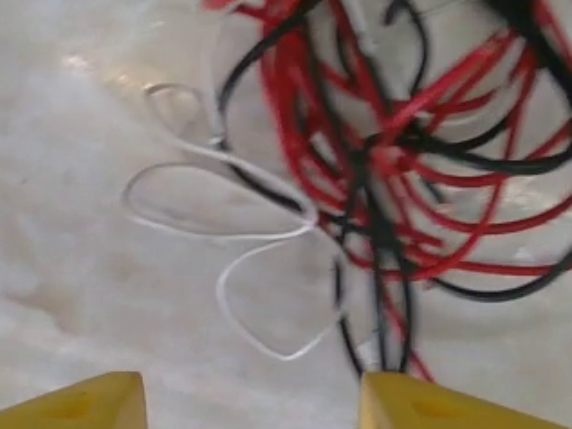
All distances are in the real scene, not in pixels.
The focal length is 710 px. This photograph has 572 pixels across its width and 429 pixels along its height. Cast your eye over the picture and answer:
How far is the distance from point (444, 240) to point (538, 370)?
55mm

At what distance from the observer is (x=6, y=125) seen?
0.22 meters

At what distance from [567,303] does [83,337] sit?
0.527 feet

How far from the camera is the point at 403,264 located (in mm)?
228

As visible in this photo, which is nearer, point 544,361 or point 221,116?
point 221,116

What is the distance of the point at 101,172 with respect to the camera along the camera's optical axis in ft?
0.75

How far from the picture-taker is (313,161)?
22.1cm

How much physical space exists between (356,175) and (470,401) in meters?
0.13

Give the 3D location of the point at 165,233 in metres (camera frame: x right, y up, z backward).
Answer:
(-0.040, -0.006, -0.232)

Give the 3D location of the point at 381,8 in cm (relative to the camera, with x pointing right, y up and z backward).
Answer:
(3.1, 6.7, -22.6)

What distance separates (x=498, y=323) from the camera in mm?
244

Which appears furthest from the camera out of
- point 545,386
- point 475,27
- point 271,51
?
point 545,386

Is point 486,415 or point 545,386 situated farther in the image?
point 545,386

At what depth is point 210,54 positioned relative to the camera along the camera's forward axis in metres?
0.23

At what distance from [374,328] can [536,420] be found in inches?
6.36

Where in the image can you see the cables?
(343, 132)

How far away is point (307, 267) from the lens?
0.776 ft

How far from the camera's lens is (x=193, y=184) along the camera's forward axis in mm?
230
